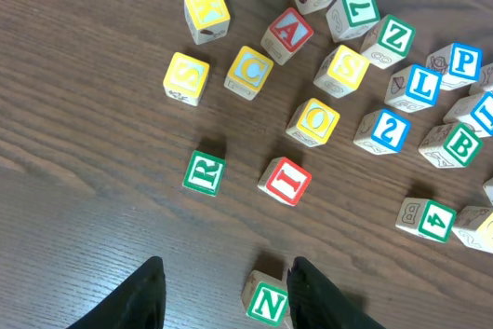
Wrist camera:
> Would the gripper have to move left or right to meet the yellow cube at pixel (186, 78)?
left
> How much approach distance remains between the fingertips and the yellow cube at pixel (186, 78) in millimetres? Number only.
175
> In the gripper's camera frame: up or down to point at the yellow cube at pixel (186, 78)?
up
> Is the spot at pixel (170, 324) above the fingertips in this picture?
no
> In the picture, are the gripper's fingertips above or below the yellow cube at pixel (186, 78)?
below
